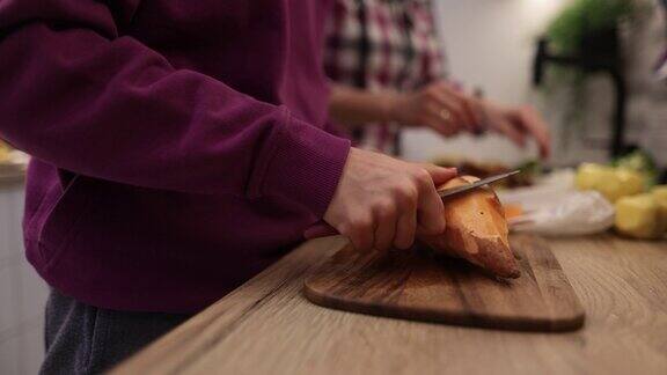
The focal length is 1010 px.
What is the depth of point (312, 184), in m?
0.89
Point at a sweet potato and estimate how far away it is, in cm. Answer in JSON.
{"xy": [476, 230], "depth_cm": 95.9}
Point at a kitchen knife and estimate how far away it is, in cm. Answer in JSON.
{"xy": [442, 193], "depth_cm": 99.8}
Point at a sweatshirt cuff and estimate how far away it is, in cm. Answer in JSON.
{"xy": [305, 166], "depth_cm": 88.5}
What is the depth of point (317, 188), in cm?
89.6
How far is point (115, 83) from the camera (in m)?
0.85
